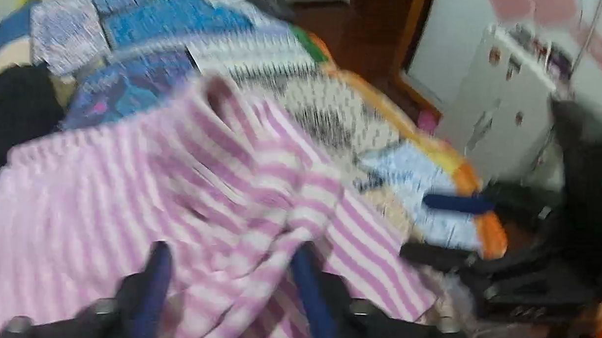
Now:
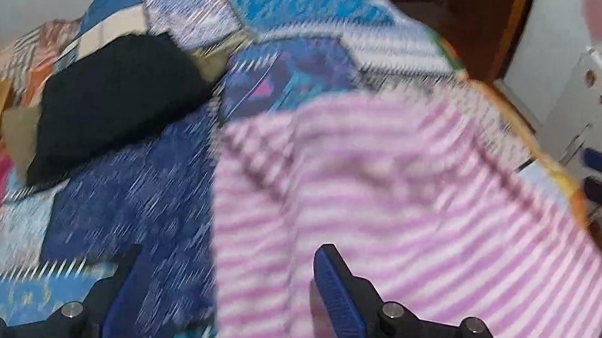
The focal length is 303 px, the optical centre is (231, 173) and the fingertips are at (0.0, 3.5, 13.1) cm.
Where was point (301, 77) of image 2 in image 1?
[131, 93]
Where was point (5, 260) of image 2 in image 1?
out of view
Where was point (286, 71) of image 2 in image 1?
[122, 88]
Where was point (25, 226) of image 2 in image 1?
out of view
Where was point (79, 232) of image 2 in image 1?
out of view
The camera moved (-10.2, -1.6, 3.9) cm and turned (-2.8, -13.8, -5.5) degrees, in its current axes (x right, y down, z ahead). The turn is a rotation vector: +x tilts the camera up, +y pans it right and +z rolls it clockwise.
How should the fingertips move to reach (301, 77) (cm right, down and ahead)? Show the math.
Same point in image 1: (131, 93)
Lens distortion: too large to triangulate
Depth by eye ≈ 32.7 cm
Right of the camera ≈ 7.9 cm
Down from the camera ≈ -10.9 cm
From the fingertips = (right, down, depth) - fingertips = (7.9, -10.9, 32.7) - (0.0, 3.5, 13.1) = (7.9, -14.4, 19.6) cm
Would the fingertips close on that exact spot? no
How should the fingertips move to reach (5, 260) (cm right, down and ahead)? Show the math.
Same point in image 1: out of view, so can't triangulate
Depth by eye ≈ 23.7 cm
Right of the camera ≈ -23.2 cm
Down from the camera ≈ 8.9 cm
From the fingertips = (right, down, depth) - fingertips = (-23.2, 8.9, 23.7) - (0.0, 3.5, 13.1) = (-23.2, 5.4, 10.6) cm
Would the fingertips close on that exact spot? no
